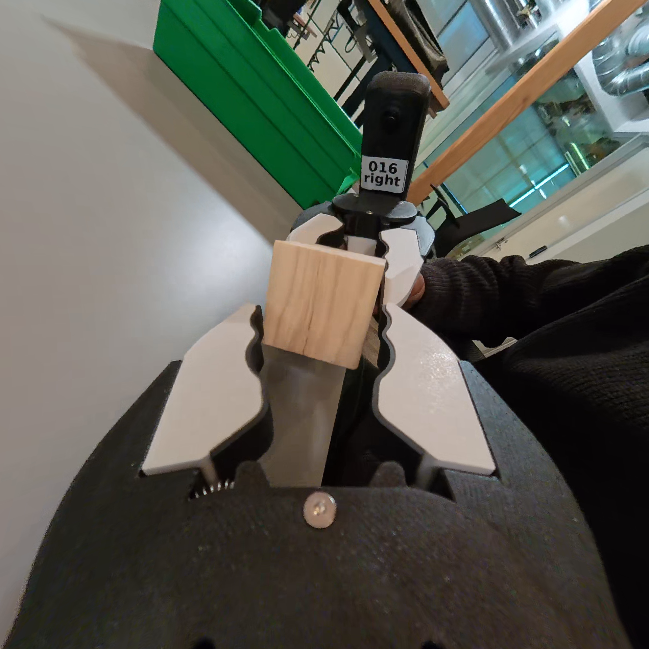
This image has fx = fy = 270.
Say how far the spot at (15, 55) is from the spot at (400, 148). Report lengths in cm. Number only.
28.6
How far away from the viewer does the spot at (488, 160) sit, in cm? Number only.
478.6
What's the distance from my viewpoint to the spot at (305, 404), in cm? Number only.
20.6
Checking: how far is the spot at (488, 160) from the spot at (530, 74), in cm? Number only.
321.0
